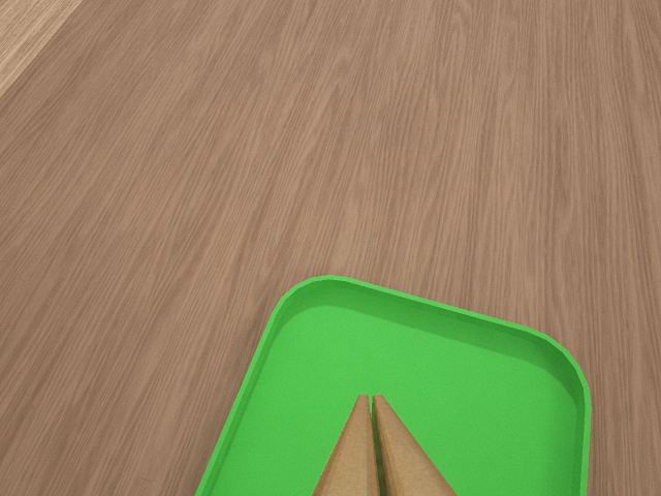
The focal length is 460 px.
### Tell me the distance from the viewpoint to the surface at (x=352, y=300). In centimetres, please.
~26.3 centimetres

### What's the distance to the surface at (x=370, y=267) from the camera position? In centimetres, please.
~27.7 centimetres

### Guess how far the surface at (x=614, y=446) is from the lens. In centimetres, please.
~22.1 centimetres

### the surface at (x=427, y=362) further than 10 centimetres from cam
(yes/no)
yes

